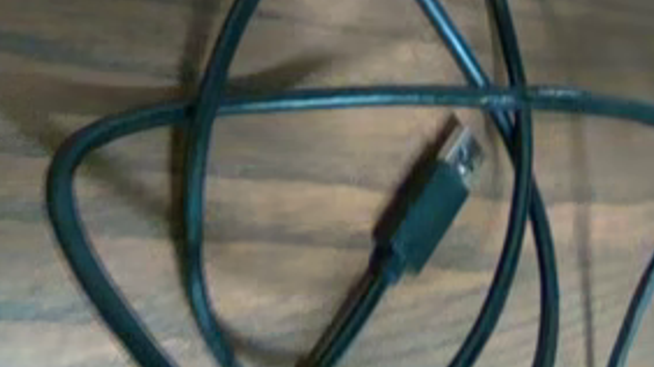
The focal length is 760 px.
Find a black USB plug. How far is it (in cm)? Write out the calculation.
Position in the image: (411, 228)
Opposite edges: (407, 183), (455, 215)
Size in the image = √((455 - 407)² + (215 - 183)²) = 58 px
Actual size ≈ 1.5 cm
Distance from the camera = focal length × actual size / size in the image = 760 × 1.5 / 58 = 19.7 cm
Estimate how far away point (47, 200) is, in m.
0.138
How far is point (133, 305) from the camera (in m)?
0.150
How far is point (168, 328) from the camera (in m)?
0.156
